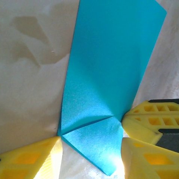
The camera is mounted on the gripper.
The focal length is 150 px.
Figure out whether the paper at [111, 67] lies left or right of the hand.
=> right
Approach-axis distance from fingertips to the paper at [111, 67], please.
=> Still 3.4 cm.
